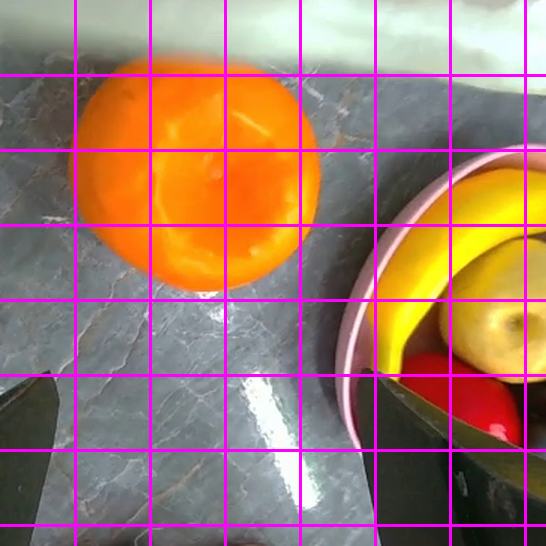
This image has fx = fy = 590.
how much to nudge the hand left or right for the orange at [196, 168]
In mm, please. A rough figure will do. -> left 3
